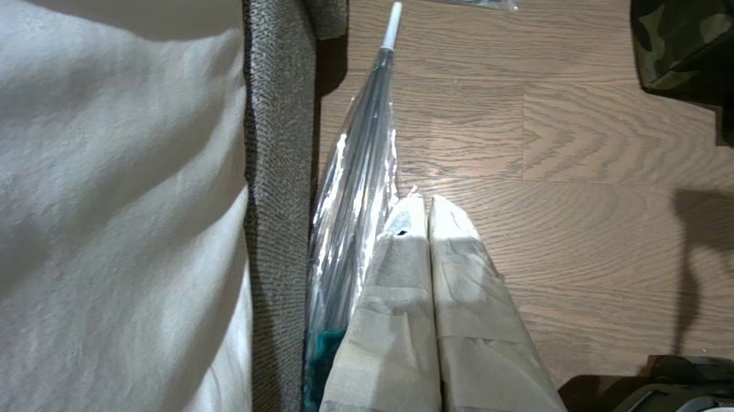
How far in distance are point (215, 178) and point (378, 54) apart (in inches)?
18.55

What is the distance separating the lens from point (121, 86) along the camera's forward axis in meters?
0.178

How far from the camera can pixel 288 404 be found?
0.419m

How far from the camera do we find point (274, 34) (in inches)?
14.24

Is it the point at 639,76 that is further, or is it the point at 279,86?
the point at 639,76

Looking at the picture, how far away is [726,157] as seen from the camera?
2.036 ft

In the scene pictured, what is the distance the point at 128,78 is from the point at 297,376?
344 mm

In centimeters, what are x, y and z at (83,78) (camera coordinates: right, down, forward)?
(-8.9, -4.0, 15.8)

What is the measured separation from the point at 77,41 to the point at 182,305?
114 mm

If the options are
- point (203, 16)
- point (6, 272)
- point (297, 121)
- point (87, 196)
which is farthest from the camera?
point (297, 121)

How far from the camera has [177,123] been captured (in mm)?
212

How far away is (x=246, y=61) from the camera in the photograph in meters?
0.333

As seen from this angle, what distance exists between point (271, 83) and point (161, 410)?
0.766ft

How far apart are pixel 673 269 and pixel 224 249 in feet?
1.907

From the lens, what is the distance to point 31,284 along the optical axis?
139 mm

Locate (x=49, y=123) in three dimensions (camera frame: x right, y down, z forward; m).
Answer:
(-0.092, -0.024, 0.145)

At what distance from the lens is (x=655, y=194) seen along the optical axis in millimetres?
620

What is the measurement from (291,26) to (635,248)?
0.492 m

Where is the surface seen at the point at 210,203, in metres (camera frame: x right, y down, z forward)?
(-0.077, -0.001, 0.245)

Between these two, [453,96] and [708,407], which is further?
[453,96]

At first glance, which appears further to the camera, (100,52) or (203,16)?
(203,16)

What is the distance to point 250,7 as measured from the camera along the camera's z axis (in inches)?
13.46

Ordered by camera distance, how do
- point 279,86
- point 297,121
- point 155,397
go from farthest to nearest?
point 297,121
point 279,86
point 155,397
